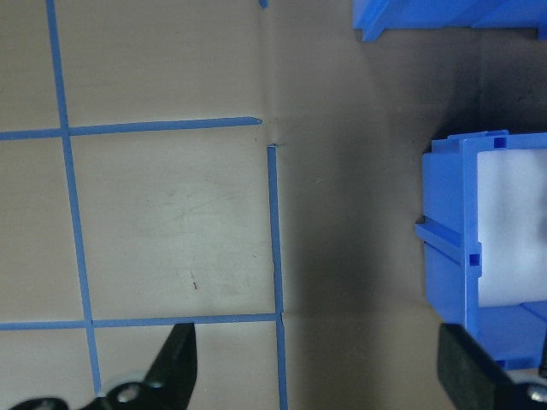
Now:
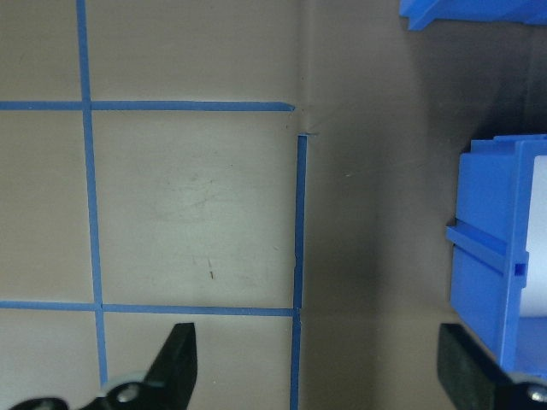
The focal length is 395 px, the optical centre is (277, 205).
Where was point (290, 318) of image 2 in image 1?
[273, 322]
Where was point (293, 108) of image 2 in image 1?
[260, 121]
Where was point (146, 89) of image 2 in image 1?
[121, 113]
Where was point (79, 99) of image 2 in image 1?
[58, 126]
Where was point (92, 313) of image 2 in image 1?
[83, 329]
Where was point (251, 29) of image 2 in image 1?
[216, 50]
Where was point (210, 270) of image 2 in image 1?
[193, 281]
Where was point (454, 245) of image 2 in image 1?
[424, 242]
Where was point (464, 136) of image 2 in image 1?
[425, 137]
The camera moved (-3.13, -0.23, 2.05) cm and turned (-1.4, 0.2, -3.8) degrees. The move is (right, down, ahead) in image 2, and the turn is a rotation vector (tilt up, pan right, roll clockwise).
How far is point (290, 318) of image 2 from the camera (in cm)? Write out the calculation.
In image 1: (273, 322)
Lens distortion: small
With the camera's turn undone = (273, 322) rotated by (1.4, -0.2, 3.8) degrees = (264, 311)
Disparity in x = 264 - 290 = -26 px
Pixels from centre = 264 - 277 = -13 px
Depth = (focal length × move right - pixels from centre × move ahead) / disparity = (395 × (-3.13) - (-13) × 2.05) / (-26) = (-1236.35 - (-26.65)) / (-26) = -1209.7 / (-26) = 46.5 cm
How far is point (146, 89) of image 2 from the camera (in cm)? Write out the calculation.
In image 1: (121, 113)
Lens distortion: small
With the camera's turn undone = (121, 113) rotated by (1.4, -0.2, 3.8) degrees = (125, 92)
Disparity in x = 125 - 146 = -21 px
Pixels from centre = 125 - 277 = -152 px
Depth = (focal length × move right - pixels from centre × move ahead) / disparity = (395 × (-3.13) - (-152) × 2.05) / (-21) = (-1236.35 - (-311.6)) / (-21) = -924.75 / (-21) = 44.0 cm
